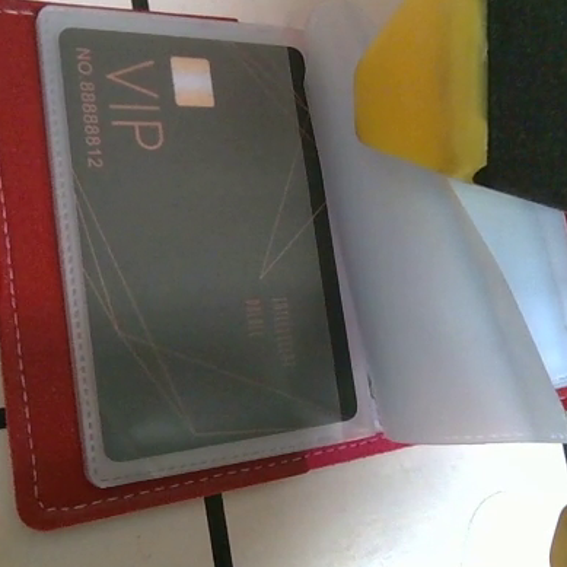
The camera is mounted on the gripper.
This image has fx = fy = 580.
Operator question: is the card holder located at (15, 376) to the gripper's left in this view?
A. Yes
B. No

A.

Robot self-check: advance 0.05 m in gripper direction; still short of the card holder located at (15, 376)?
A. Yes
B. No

B.

